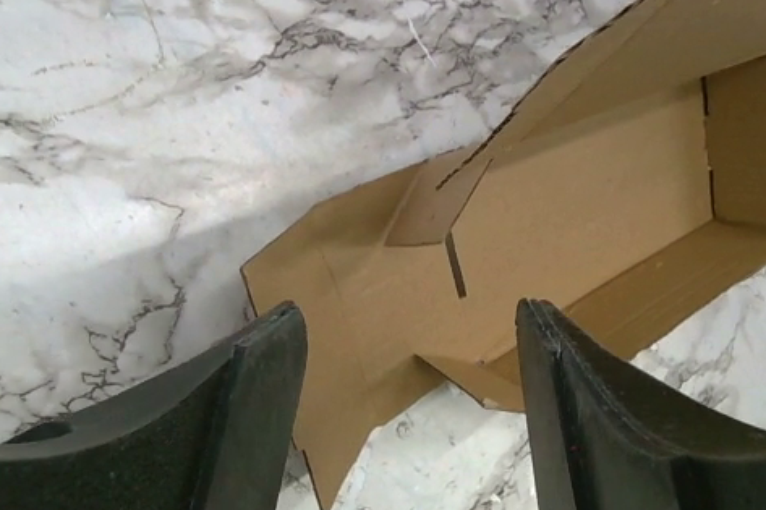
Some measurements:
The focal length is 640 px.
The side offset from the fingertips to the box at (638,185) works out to 11.2 cm right.
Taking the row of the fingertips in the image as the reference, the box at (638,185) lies above it.
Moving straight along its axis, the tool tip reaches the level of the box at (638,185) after 15.0 cm.
